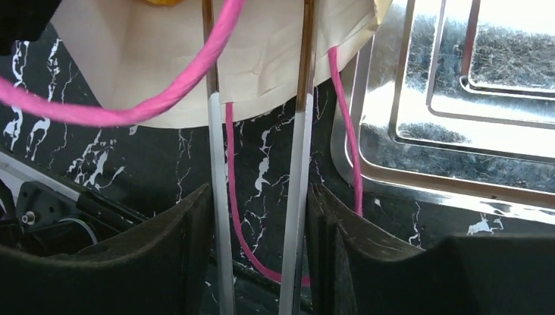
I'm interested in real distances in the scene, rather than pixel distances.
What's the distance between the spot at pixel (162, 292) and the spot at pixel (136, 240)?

About 1.4 centimeters

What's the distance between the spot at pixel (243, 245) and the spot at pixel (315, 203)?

About 18.6 centimeters

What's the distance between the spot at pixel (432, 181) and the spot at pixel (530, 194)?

About 6.4 centimeters

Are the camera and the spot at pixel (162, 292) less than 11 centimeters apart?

Yes

